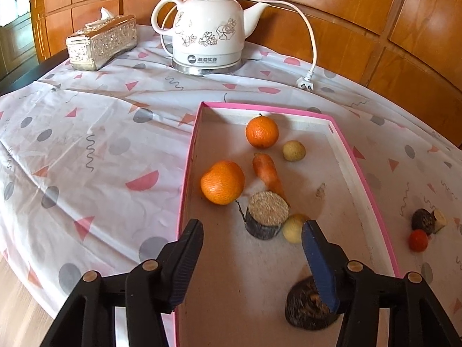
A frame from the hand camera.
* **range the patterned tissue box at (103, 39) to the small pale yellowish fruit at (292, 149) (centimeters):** 48.4
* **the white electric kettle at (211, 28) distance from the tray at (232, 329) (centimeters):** 41.6
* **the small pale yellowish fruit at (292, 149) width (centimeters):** 2.8
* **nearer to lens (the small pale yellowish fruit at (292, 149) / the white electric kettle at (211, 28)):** small pale yellowish fruit
